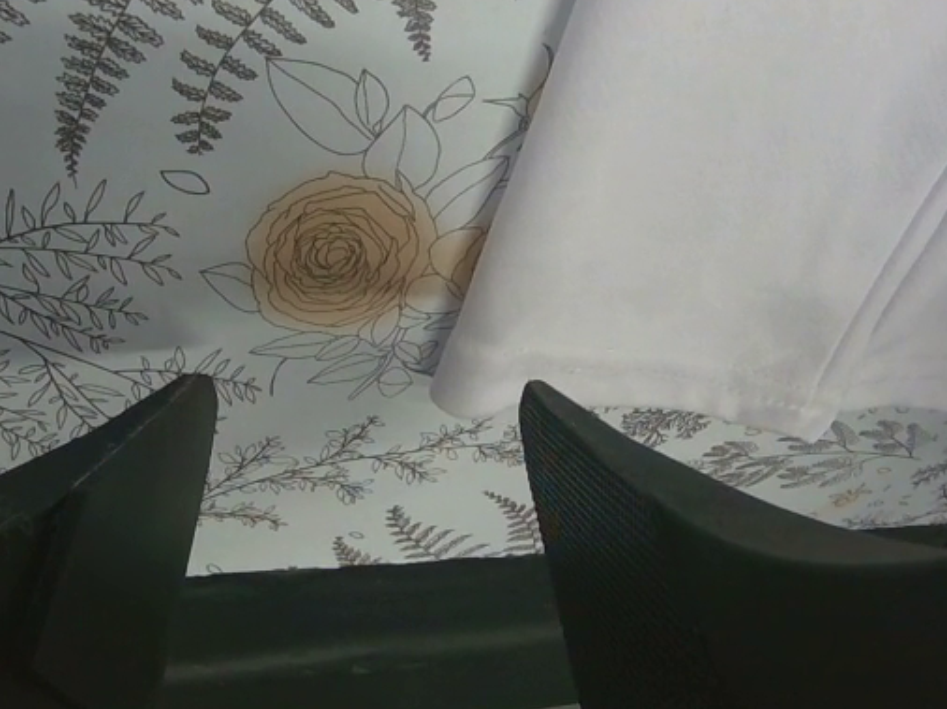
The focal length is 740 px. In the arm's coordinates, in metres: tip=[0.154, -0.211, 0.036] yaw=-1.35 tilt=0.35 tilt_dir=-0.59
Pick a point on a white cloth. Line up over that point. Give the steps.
White cloth: at (738, 231)
Where the gripper would land: (335, 327)
Error right in the picture ≈ 0.098 m
Error up in the picture ≈ 0.014 m
Picture right, in the arm's axes = (cos(yaw), sin(yaw)) = (cos(-1.35), sin(-1.35)) = (0.219, -0.976)
Picture up, in the arm's axes = (-sin(yaw), cos(yaw)) = (0.976, 0.219)
Move = error right × picture right + error up × picture up = 0.098 × (0.219, -0.976) + 0.014 × (0.976, 0.219) = (0.035, -0.093) m
New position = tip + move = (0.154, -0.211) + (0.035, -0.093) = (0.189, -0.304) m
Distance to move = √(0.035² + (-0.093)²) = 0.099 m
Lined up already (within 0.02 m)? 0.099 ≥ 0.02, so no
